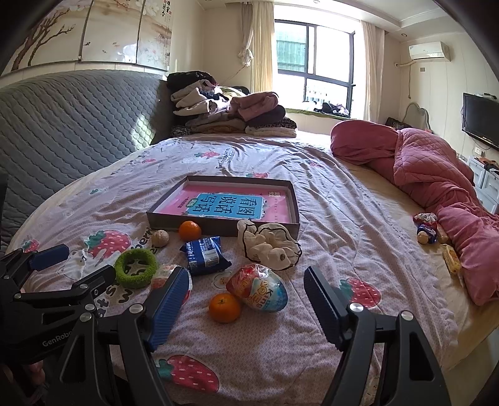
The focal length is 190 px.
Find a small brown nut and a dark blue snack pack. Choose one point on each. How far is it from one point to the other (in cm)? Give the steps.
Small brown nut: at (160, 239), depth: about 30.0 cm
Dark blue snack pack: at (205, 257), depth: about 26.5 cm
Difference in the image plane: about 9.0 cm
Depth difference = 30.0 - 26.5 = 3.5 cm
Total distance = sqrt(difference in the image plane^2 + depth difference^2) = sqrt(9.0^2 + 3.5^2) = 9.7 cm
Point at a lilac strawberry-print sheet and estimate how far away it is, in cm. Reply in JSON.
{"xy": [262, 358], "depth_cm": 16.5}
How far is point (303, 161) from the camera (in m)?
0.724
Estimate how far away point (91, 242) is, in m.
0.295
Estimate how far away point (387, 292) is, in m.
0.223
